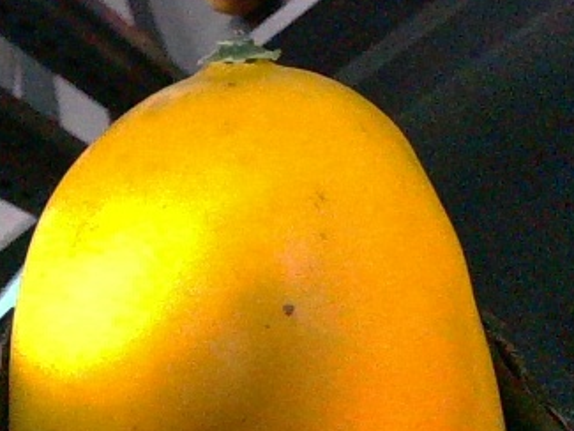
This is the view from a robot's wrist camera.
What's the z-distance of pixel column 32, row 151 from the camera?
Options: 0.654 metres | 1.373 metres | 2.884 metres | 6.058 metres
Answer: 0.654 metres
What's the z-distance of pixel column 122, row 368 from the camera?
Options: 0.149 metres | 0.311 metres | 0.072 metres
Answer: 0.072 metres
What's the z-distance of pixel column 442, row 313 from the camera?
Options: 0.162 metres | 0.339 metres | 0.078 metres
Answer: 0.078 metres
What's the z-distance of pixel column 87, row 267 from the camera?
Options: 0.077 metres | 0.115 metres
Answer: 0.077 metres
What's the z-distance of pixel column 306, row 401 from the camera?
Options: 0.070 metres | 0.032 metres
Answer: 0.070 metres
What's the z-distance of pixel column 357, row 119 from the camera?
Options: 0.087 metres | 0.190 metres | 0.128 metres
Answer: 0.087 metres
